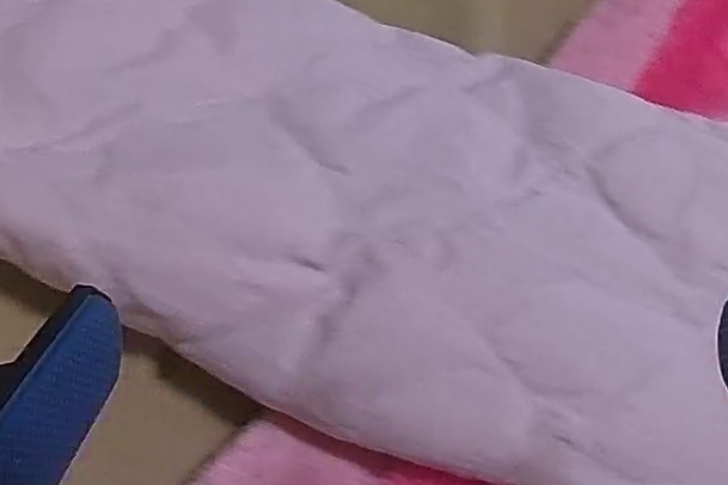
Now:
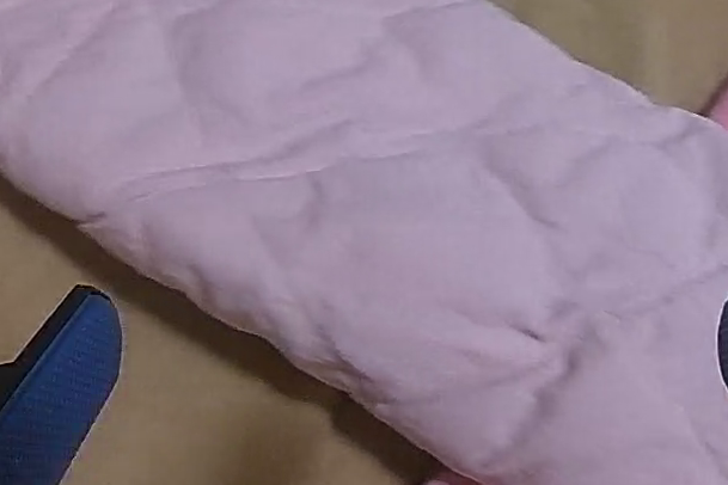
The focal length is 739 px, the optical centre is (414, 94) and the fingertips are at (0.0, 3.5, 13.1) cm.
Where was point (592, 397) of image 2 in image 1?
[375, 319]
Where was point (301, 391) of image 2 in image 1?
[130, 345]
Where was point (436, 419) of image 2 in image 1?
[232, 352]
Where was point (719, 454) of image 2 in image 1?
[521, 368]
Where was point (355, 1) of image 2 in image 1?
out of view
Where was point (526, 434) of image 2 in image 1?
[312, 358]
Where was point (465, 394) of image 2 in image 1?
[254, 326]
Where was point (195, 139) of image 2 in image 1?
[11, 126]
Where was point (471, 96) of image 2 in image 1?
[265, 64]
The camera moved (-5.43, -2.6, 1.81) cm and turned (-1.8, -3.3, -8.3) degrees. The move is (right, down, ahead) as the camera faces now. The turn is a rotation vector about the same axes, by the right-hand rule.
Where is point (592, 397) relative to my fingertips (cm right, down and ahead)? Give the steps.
Match in image 1: (375, 319)
Lens distortion: too large to triangulate
Depth by eye ≈ 18.1 cm
Right of the camera ≈ 4.7 cm
Down from the camera ≈ 8.1 cm
Offset = (right, down, depth) - fingertips = (4.7, 8.1, 18.1) - (0.0, 3.5, 13.1) = (4.7, 4.6, 5.0) cm
Between the fingers? no
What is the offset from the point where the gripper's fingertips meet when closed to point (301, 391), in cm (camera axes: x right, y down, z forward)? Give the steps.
Match in image 1: (130, 345)
Lens distortion: too large to triangulate
Depth by eye ≈ 20.1 cm
Right of the camera ≈ -3.3 cm
Down from the camera ≈ 8.6 cm
Offset = (right, down, depth) - fingertips = (-3.3, 8.6, 20.1) - (0.0, 3.5, 13.1) = (-3.3, 5.1, 7.0) cm
Between the fingers? no
